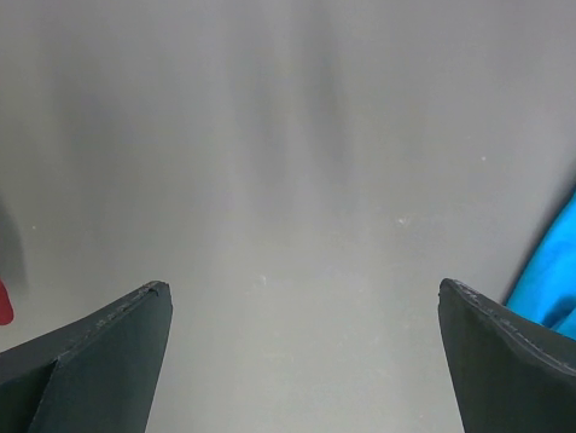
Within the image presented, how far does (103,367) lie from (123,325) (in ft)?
0.04

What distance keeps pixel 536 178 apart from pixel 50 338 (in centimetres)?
28.7

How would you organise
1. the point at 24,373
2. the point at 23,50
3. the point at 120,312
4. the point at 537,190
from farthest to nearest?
the point at 537,190 → the point at 23,50 → the point at 120,312 → the point at 24,373

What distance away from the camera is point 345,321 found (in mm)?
286

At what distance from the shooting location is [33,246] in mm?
252

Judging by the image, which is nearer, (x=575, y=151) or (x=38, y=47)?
(x=38, y=47)

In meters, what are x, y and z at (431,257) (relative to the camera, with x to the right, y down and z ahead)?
(0.089, 0.025, 0.288)

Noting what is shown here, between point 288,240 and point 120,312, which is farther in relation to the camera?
point 288,240

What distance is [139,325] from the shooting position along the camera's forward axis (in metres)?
0.12

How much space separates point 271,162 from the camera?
0.870 feet

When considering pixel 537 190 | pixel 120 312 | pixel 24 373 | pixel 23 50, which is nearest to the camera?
pixel 24 373

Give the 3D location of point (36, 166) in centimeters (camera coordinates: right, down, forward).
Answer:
(-13.0, -2.6, 24.7)

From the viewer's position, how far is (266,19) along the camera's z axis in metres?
0.25

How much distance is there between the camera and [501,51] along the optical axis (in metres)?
0.28

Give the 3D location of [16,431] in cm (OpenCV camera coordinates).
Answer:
(-4.1, 3.3, 7.1)

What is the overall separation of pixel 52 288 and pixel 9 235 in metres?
0.04

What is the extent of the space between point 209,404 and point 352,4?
24.4 centimetres

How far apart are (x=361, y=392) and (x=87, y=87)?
0.24m

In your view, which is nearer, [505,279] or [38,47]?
[38,47]

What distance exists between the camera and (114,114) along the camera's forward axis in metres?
0.25

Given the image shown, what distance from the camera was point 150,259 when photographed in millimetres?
263

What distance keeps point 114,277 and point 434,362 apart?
204 millimetres

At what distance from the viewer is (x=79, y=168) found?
0.25 meters
